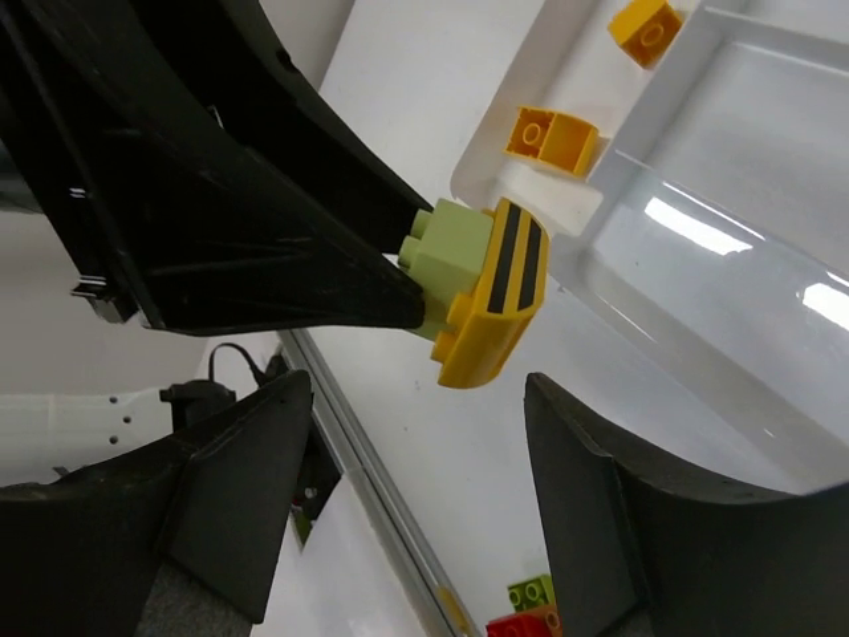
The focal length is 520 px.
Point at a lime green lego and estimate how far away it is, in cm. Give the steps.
Location: (443, 251)
Endpoints: (398, 255), (475, 283)
Apparent size = √((475 − 398)² + (283 − 255)²) = 82 px
Actual size ≈ 2.4 cm
Distance = focal length × actual size ÷ apparent size = 520 × 2.4 ÷ 82 = 15.2 cm
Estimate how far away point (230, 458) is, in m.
0.093
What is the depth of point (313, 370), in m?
0.578
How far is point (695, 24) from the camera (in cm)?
27.0
